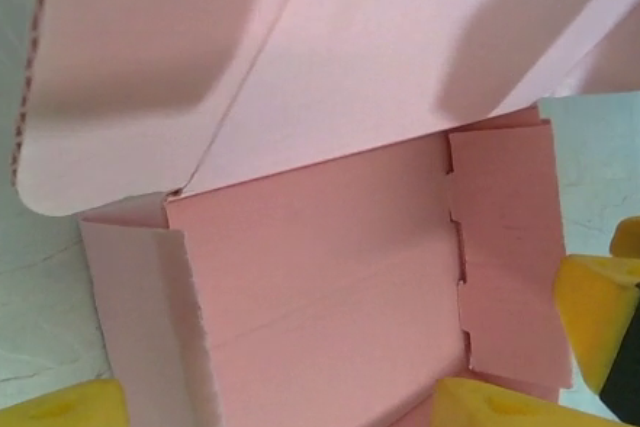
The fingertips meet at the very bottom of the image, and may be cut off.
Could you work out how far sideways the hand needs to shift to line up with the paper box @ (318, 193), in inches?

right by 0.5 inches

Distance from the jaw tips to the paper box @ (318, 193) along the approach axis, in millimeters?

~95 millimeters

